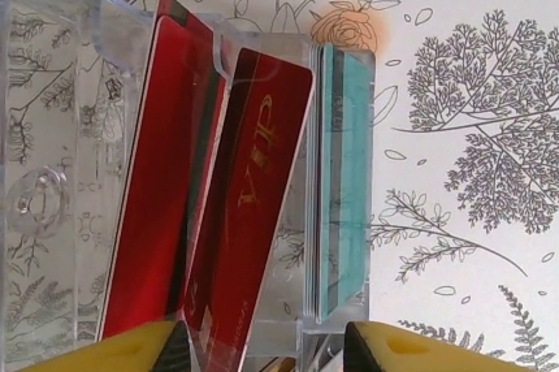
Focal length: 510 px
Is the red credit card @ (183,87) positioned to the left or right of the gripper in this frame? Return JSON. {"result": "left"}
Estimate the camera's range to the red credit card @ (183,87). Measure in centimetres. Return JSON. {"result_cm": 12.7}
